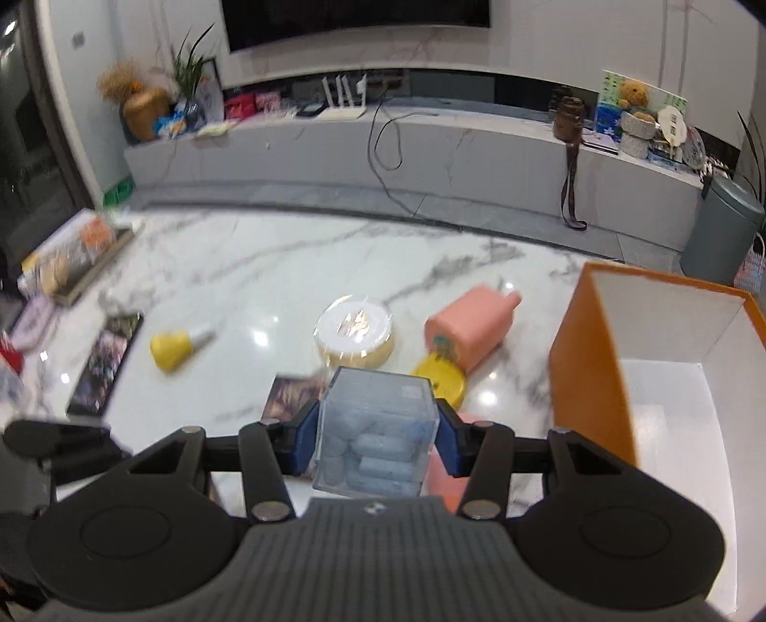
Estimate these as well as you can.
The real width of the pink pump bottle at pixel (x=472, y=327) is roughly 0.06 metres.
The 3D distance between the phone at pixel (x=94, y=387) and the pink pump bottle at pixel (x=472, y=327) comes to 0.44 metres.
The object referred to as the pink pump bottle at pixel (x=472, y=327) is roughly 0.08 metres long.
